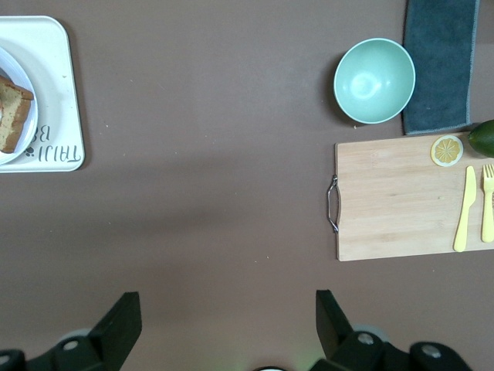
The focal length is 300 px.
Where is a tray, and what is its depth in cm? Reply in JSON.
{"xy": [36, 40], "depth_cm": 51.8}
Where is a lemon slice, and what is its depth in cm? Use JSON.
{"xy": [446, 150], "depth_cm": 54.6}
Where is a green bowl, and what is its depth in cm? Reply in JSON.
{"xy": [374, 76], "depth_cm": 52.1}
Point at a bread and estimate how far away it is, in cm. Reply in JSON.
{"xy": [16, 98], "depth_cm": 50.2}
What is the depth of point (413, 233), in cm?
58.4
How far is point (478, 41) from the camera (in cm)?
52.0
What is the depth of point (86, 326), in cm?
64.3
